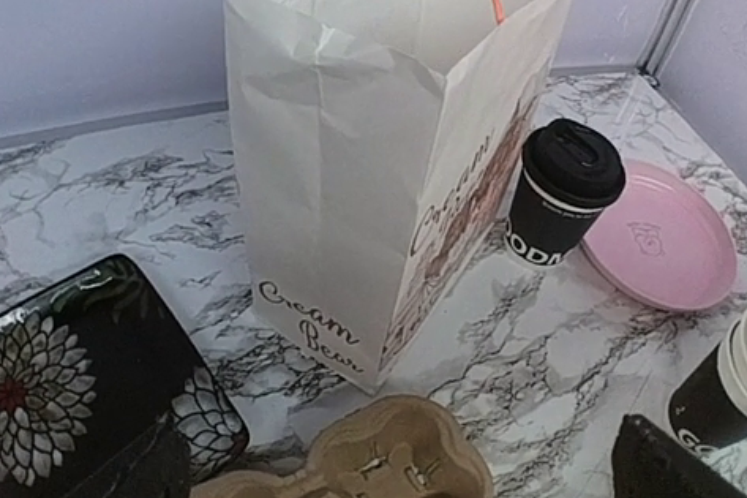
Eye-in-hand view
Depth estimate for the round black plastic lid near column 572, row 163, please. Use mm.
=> Roughly 394 millimeters.
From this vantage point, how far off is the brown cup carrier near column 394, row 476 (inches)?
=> Roughly 12.7 inches.
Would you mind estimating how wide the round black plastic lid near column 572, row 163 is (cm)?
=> Roughly 8.6 centimeters.
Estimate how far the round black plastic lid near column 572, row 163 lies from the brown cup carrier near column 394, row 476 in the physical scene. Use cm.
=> Roughly 26.3 centimeters.
